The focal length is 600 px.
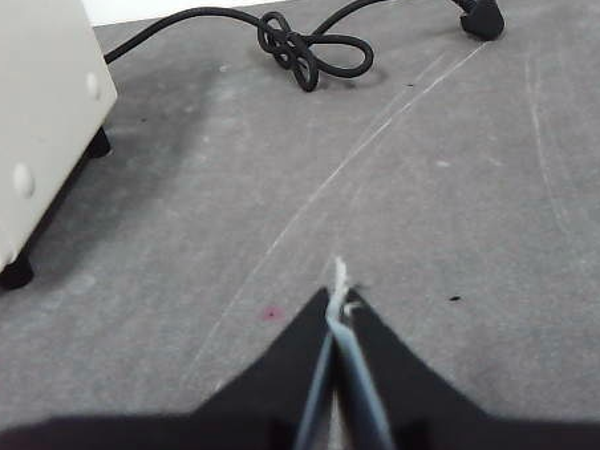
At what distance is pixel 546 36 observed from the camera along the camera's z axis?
0.509 meters

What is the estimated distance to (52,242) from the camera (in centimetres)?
37.9

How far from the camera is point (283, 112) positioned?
47.7 cm

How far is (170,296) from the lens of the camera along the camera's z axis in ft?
1.050

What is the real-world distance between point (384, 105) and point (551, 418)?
0.285m

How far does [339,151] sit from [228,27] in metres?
0.327

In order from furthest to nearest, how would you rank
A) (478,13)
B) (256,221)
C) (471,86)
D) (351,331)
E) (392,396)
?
(478,13) > (471,86) > (256,221) > (351,331) > (392,396)

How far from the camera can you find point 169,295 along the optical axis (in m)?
0.321

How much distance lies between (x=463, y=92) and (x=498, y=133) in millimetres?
69

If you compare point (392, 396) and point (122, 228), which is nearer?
point (392, 396)

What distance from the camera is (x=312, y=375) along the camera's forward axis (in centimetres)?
9.1

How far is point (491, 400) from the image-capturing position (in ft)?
0.781

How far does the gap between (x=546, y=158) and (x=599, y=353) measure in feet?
0.502

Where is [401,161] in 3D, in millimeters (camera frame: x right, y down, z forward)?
(67, -42, 388)

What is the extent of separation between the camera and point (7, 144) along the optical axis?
0.320 metres

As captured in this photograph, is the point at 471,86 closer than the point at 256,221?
No

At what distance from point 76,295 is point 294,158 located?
6.44 inches

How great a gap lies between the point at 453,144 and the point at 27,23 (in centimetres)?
27.0

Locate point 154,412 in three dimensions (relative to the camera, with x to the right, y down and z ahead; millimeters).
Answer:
(-61, 79, 264)

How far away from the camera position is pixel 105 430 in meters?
0.058

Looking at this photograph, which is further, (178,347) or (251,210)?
(251,210)

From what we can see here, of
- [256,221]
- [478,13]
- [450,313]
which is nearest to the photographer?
[450,313]

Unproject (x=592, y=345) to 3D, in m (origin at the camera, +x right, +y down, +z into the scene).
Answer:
(0.123, 0.051, 0.249)
